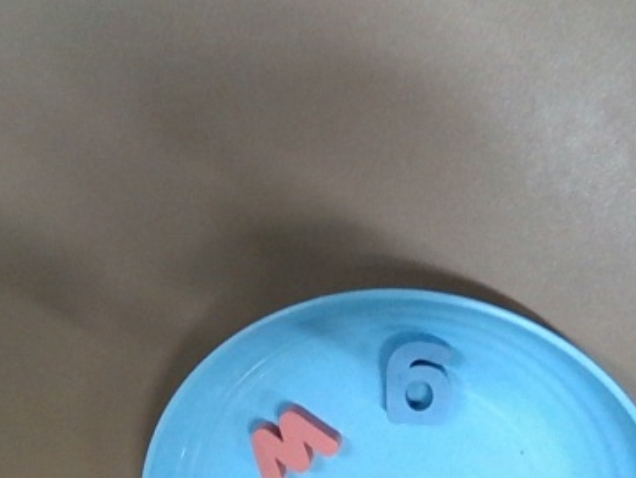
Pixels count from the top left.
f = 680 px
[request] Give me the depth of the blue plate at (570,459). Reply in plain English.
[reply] About 245mm from the camera.
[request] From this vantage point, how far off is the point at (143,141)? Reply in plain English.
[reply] It's about 251mm away.
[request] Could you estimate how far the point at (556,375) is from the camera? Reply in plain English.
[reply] Around 234mm.
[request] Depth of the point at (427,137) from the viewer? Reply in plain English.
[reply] I'd estimate 235mm.
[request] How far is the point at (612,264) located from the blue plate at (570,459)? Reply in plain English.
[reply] The distance is about 74mm.
